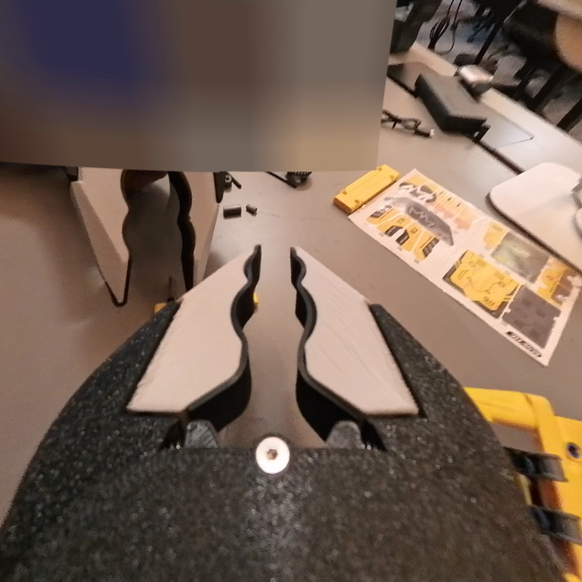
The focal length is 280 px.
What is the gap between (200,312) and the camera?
9.0cm

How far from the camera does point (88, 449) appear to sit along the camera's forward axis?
0.185ft

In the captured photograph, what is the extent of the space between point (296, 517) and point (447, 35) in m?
4.464

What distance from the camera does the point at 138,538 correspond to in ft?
0.142

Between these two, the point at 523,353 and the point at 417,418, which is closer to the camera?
the point at 417,418

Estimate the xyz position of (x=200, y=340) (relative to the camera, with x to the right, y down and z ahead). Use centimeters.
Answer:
(-2.6, 1.4, 8.1)

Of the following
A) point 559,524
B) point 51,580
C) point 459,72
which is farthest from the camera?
point 459,72

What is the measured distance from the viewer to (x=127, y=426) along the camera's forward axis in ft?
0.198

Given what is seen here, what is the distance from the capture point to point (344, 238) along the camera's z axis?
10.16 inches

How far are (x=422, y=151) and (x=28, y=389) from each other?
1.438ft

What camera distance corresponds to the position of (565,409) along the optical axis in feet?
0.679

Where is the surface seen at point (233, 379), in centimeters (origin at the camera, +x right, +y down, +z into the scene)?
(-1.5, 2.2, 7.0)

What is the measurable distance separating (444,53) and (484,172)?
11.510ft

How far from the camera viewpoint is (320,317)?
9.1 cm

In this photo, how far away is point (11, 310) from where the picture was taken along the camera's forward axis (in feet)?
0.586

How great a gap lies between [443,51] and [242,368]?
12.841ft

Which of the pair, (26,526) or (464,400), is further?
(464,400)

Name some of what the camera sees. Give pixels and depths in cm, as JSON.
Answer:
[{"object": "yellow block", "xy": [364, 189], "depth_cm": 28.9}]
